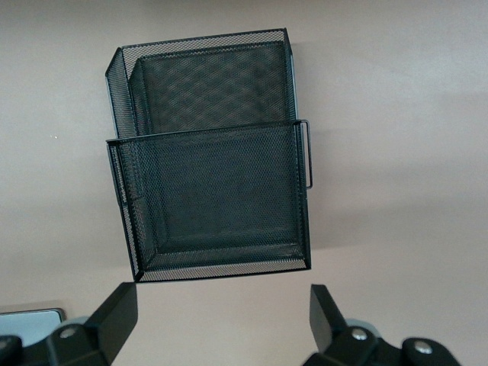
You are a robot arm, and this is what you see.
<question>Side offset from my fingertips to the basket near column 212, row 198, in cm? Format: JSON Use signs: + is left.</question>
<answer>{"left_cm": 4.6}</answer>
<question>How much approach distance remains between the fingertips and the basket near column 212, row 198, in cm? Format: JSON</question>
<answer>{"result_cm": 36.6}</answer>
